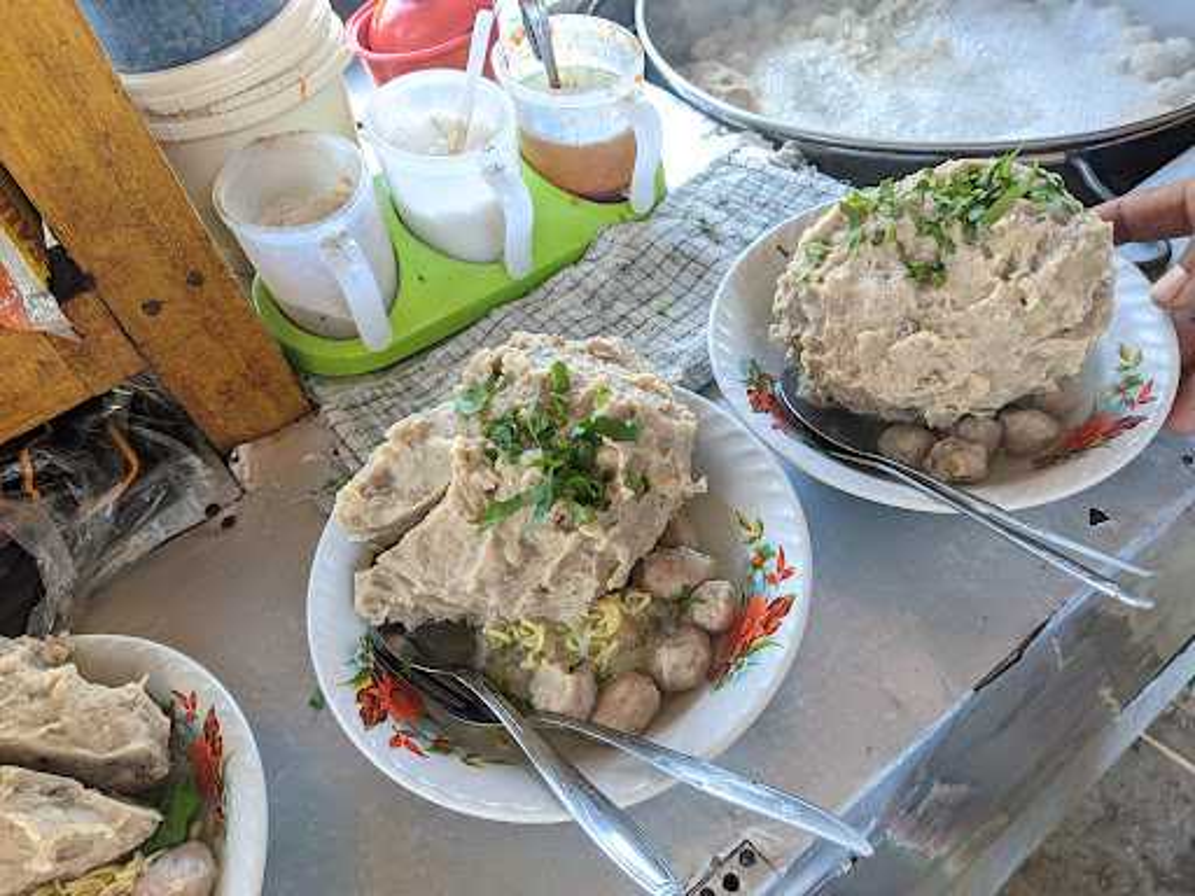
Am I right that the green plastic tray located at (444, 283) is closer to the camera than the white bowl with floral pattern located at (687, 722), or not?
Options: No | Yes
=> No
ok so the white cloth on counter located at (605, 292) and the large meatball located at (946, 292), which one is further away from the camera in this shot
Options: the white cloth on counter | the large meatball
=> the white cloth on counter
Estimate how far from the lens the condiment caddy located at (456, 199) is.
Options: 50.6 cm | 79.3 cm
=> 79.3 cm
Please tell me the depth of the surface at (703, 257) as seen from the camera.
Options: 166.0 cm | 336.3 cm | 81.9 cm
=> 81.9 cm
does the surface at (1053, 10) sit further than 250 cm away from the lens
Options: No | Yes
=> No
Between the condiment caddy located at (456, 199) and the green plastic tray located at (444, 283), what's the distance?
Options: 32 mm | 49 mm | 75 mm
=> 49 mm
